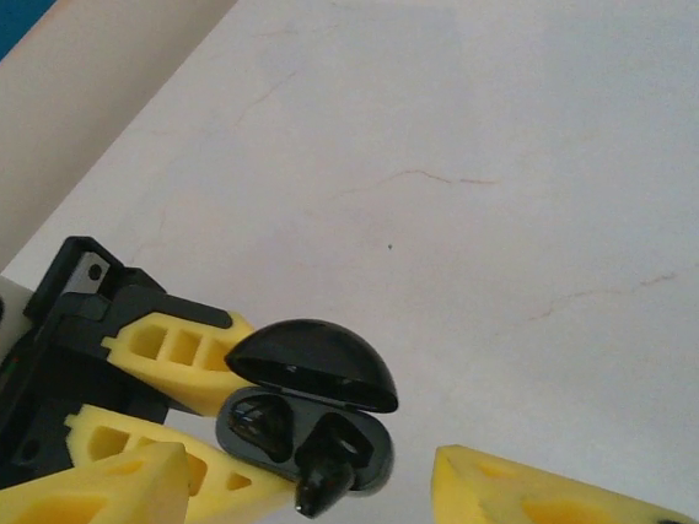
Q1. With the gripper heading straight on, would it miss the case near (374, 448) by more than 10 mm?
A1. Yep

Q2. Up or down: which image direction moves the gripper toward the protruding earbud near (324, 479)?
A2. Down

